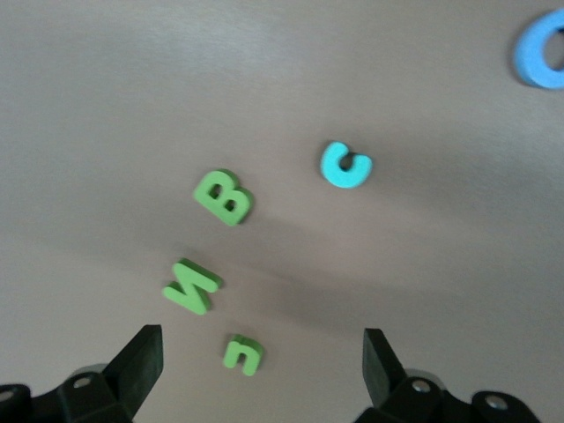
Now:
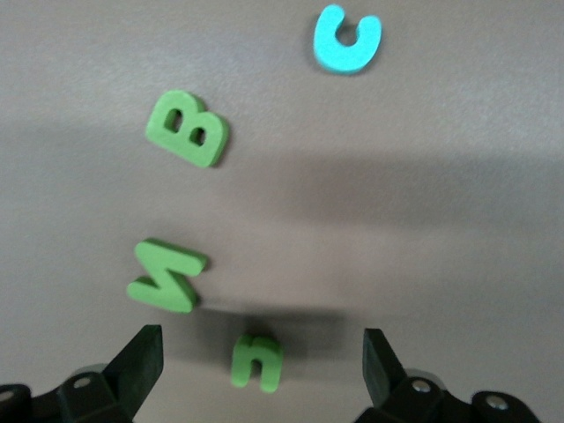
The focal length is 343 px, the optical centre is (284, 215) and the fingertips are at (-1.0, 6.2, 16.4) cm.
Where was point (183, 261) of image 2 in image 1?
[205, 281]
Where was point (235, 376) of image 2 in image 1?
[226, 360]
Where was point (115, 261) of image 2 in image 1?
[157, 269]
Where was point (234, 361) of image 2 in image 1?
[228, 351]
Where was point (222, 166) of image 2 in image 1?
[243, 225]
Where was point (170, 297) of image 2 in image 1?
[192, 302]
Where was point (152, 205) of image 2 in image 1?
[189, 241]
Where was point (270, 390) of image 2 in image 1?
[249, 374]
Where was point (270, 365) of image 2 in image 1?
[251, 359]
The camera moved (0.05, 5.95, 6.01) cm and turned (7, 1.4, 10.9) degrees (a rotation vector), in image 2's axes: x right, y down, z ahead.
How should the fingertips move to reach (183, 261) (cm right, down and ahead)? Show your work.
Match in image 1: (205, 281)
Lens distortion: small
With the camera's turn undone = (205, 281) rotated by (-7, -1.4, -10.9) degrees = (212, 341)
Parallax in y = 341 - 261 = 80 px
Pixels from centre = 341 - 215 = 126 px
Depth = (focal length · move down - pixels from centre · move ahead) / parallax = (343 · 5.95 - 126 · 6.01) / 80 = (2040.85 - 757.26) / 80 = 1283.59 / 80 = 16.0 cm
Right of the camera = (x - centre x) · depth / focal length = (183 - 284) · 16.0 / 343 = -4.7 cm
Down from the camera = (y - centre y) · depth / focal length = (261 - 215) · 16.0 / 343 = 2.1 cm
Offset = (right, down, depth) - fingertips = (-4.7, 2.1, 16.0) - (-1.0, 6.2, 16.4) = (-3.7, -4.1, -0.4) cm
Between the fingers? no
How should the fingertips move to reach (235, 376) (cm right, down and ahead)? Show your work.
Match in image 1: (226, 360)
Lens distortion: small
With the camera's turn undone = (226, 360) rotated by (-7, -1.4, -10.9) degrees = (248, 423)
Parallax in y = 423 - 376 = 47 px
Pixels from centre = 423 - 215 = 208 px
Depth = (focal length · move down - pixels from centre · move ahead) / parallax = (343 · 5.95 - 208 · 6.01) / 47 = (2040.85 - 1250.08) / 47 = 790.77 / 47 = 16.8 cm
Right of the camera = (x - centre x) · depth / focal length = (235 - 284) · 16.8 / 343 = -2.4 cm
Down from the camera = (y - centre y) · depth / focal length = (376 - 215) · 16.8 / 343 = 7.9 cm
Offset = (right, down, depth) - fingertips = (-2.4, 7.9, 16.8) - (-1.0, 6.2, 16.4) = (-1.4, 1.7, 0.4) cm
Between the fingers? maybe
